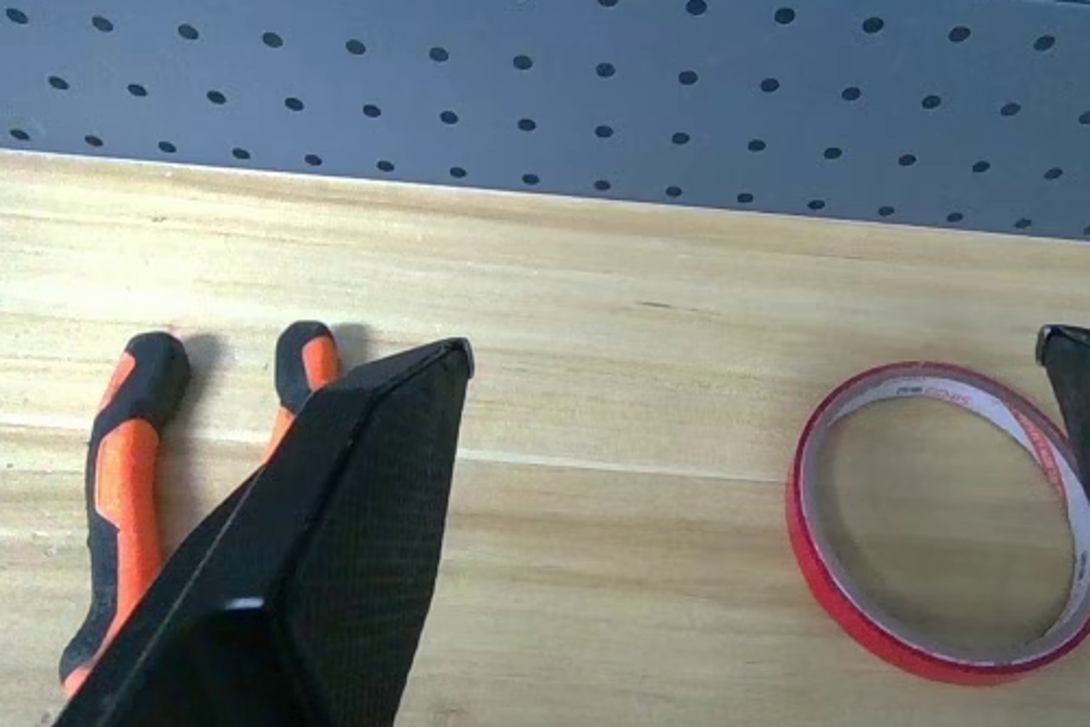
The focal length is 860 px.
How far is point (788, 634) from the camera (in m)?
0.21
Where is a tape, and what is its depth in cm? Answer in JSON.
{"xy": [940, 660], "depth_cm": 20.2}
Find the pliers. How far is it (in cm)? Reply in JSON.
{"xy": [146, 386], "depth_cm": 22.7}
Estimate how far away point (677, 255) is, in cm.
28.2
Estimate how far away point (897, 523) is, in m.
0.23
